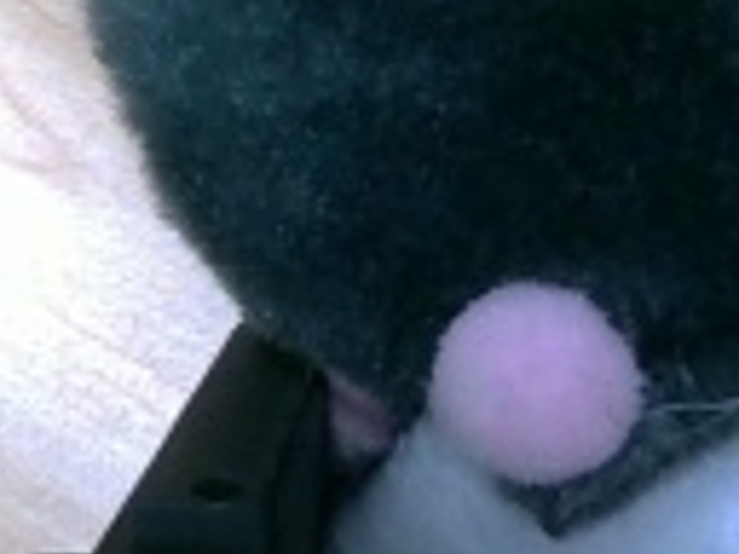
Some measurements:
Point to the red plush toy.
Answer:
This image doesn't seem to have a red plush toy in it.
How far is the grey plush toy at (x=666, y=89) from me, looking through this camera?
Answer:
Its depth is about 7cm.
